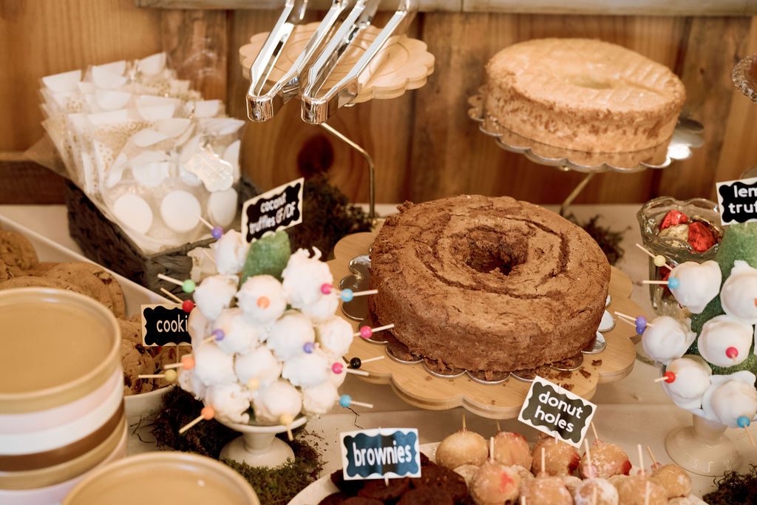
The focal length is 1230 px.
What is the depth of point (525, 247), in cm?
135.6
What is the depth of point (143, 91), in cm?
154.5
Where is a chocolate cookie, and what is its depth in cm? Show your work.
Pixel: (82, 281)
Edge pixels: (55, 265), (112, 299)
Size in pixels = √((112 − 55)² + (299 − 265)²) = 66 px
Real size ≈ 7.4 cm
Distance = focal length × real size ÷ size in pixels = 1230 × 7.4 ÷ 66 = 137.9 cm
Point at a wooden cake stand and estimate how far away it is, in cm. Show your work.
Pixel: (478, 392)
Edge pixels: (351, 347), (633, 365)
Size in pixels = √((633 − 351)² + (365 − 347)²) = 283 px
Real size ≈ 29.0 cm
Distance = focal length × real size ÷ size in pixels = 1230 × 29.0 ÷ 283 = 126.0 cm
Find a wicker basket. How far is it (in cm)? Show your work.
Pixel: (126, 251)
Edge pixels: (69, 232), (239, 222)
Size in pixels = √((239 − 69)² + (232 − 222)²) = 170 px
Real size ≈ 20.0 cm
Distance = focal length × real size ÷ size in pixels = 1230 × 20.0 ÷ 170 = 144.7 cm
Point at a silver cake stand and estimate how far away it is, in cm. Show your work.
Pixel: (588, 159)
Edge pixels: (479, 127), (688, 157)
Size in pixels = √((688 − 479)² + (157 − 127)²) = 211 px
Real size ≈ 25.5 cm
Distance = focal length × real size ÷ size in pixels = 1230 × 25.5 ÷ 211 = 148.6 cm
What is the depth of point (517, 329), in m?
1.239
